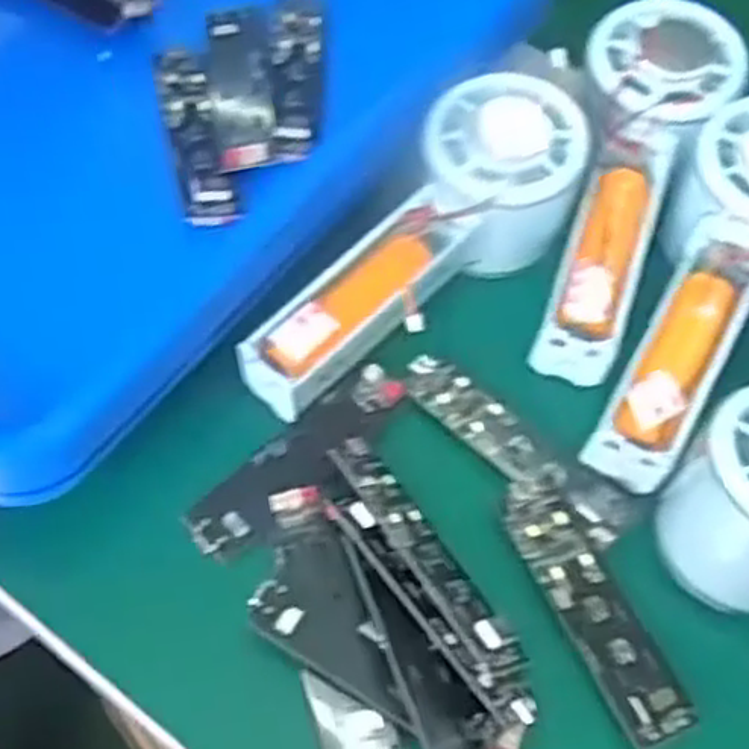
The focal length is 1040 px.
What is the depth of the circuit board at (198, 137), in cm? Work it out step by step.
Edges: (174, 48), (217, 226)
True size ≈ 7.1 cm
Apparent size = √((217 − 174)² + (226 − 48)²) = 183 px
Depth = focal length × true size / apparent size = 1040 × 7.1 / 183 = 40.3 cm
